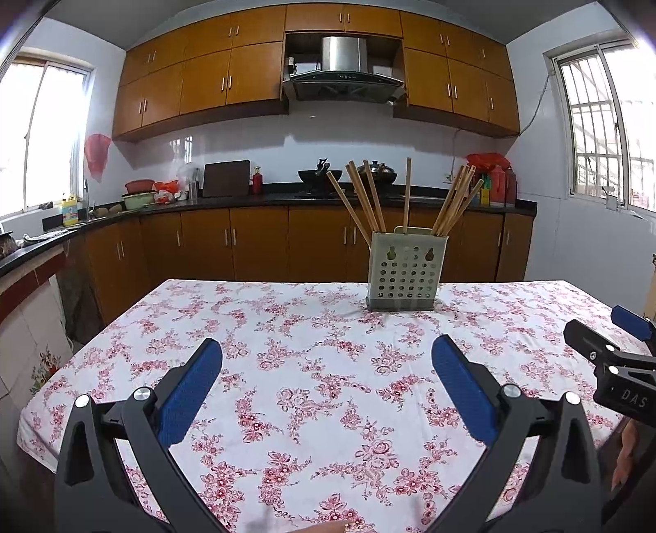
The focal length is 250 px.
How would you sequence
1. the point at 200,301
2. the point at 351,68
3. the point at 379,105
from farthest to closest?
the point at 379,105 > the point at 351,68 > the point at 200,301

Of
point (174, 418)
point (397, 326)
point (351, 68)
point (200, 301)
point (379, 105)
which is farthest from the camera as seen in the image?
point (379, 105)

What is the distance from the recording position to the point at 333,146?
74.76 inches

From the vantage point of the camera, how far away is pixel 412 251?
0.405 meters

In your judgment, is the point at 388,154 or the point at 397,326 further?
the point at 388,154

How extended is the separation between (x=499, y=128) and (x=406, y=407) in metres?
2.323

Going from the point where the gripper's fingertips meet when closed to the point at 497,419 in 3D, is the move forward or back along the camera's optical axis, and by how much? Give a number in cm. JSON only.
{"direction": "back", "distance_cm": 7.6}

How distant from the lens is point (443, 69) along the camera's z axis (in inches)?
53.61

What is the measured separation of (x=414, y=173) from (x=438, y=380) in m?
2.036

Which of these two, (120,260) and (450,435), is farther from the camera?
(120,260)

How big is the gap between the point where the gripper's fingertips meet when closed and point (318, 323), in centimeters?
27.8

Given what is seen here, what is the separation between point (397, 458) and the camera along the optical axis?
0.169 m

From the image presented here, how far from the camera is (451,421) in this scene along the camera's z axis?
0.201 meters

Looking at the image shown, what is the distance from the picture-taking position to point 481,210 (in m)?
1.513

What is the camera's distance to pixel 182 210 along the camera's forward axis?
4.792 feet

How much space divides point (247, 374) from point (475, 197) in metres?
2.211

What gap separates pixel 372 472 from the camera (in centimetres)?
15.7

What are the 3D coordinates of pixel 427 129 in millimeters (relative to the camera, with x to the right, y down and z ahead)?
(875, -1197, 1852)

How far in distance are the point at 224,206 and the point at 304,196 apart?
1.687 ft

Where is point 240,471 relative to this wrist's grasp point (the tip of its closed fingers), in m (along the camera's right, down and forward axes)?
(-0.073, 0.138, 0.021)

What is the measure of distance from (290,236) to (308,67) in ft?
4.965

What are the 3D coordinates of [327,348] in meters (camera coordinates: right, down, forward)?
(0.001, 0.113, 0.338)

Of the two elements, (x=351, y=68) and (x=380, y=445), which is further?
(x=351, y=68)

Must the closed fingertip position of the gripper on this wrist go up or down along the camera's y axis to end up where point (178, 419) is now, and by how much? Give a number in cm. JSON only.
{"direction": "down", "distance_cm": 1.9}

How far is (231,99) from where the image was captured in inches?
56.06

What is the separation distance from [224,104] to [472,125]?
2.000 meters

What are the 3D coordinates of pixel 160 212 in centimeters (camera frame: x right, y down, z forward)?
(-116.1, -37.4, 145.2)
